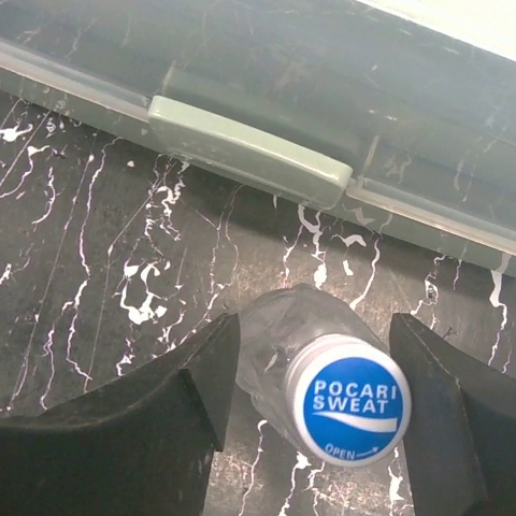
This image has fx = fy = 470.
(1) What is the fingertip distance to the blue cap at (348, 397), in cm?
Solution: 4.2 centimetres
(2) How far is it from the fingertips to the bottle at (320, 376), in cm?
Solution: 4.0 centimetres
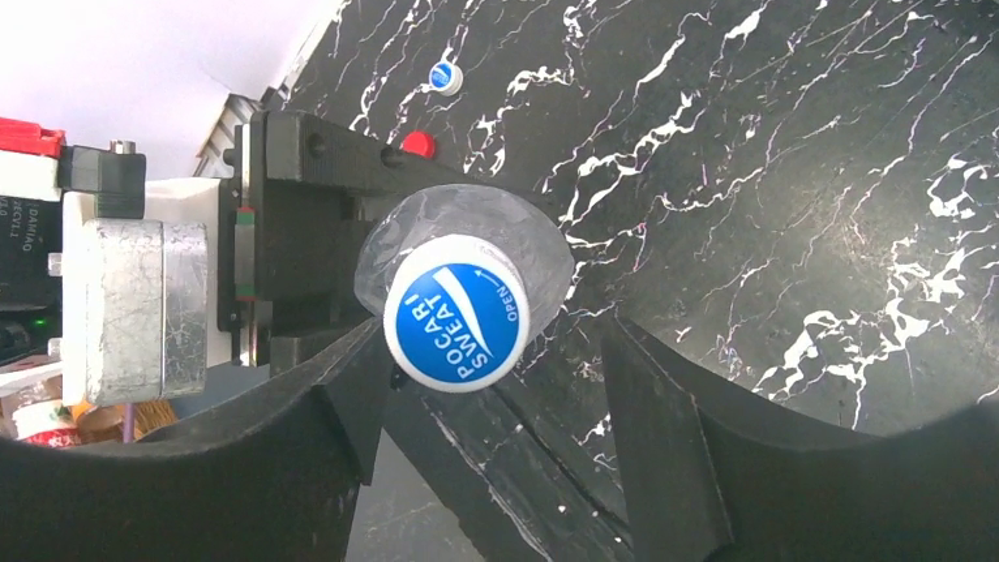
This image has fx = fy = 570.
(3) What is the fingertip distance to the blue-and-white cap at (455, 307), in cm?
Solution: 4.2 centimetres
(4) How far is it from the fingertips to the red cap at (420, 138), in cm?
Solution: 43.9 centimetres
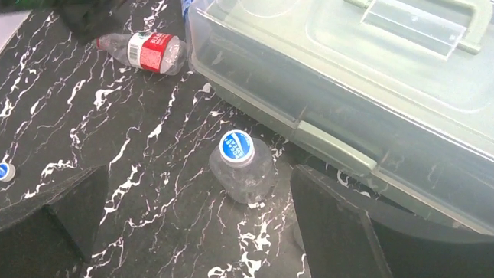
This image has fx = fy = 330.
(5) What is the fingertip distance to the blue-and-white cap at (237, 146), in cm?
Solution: 14.3 centimetres
